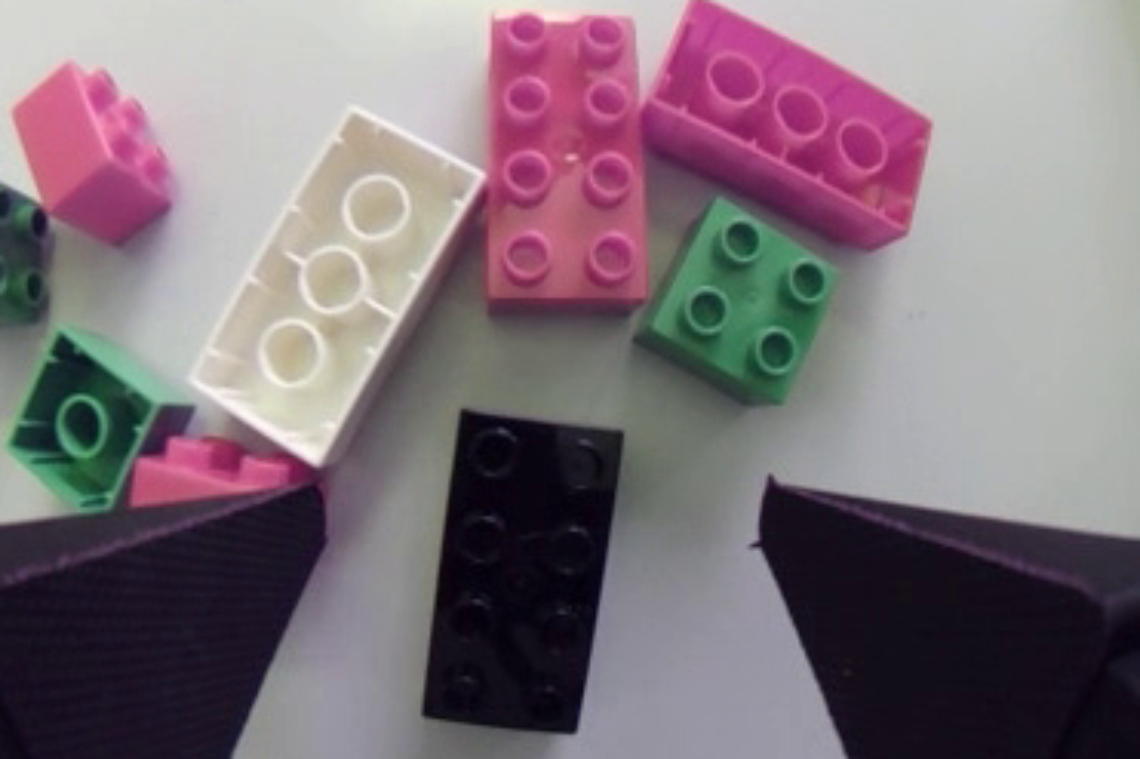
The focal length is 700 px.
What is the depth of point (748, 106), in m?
0.137
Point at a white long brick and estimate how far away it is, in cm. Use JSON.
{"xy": [339, 284], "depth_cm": 13.0}
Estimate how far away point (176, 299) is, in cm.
14.6
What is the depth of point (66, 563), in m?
0.048
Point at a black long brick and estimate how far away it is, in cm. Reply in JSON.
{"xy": [520, 573], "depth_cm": 12.3}
